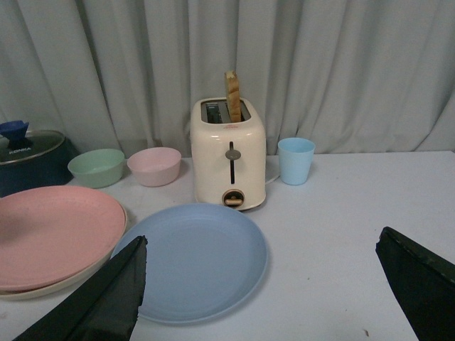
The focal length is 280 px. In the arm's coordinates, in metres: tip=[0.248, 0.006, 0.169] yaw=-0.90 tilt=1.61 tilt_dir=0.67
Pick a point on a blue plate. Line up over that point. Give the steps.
Blue plate: at (207, 256)
Going straight down, the gripper lands: below the image
Error right in the image ≈ -0.048 m
Error up in the image ≈ 0.252 m
Image right, in the arm's axes = (cos(yaw), sin(yaw)) = (cos(-0.90), sin(-0.90)) = (0.622, -0.783)
Image up, in the arm's axes = (-sin(yaw), cos(yaw)) = (0.783, 0.622)
Move = error right × image right + error up × image up = -0.048 × (0.622, -0.783) + 0.252 × (0.783, 0.622) = (0.167, 0.194) m
Goal = tip + move = (0.248, 0.006) + (0.167, 0.194) = (0.415, 0.200) m
Length of the move = √(0.167² + 0.194²) = 0.256 m
Lined up already (within 0.02 m)? 0.256 ≥ 0.02, so no
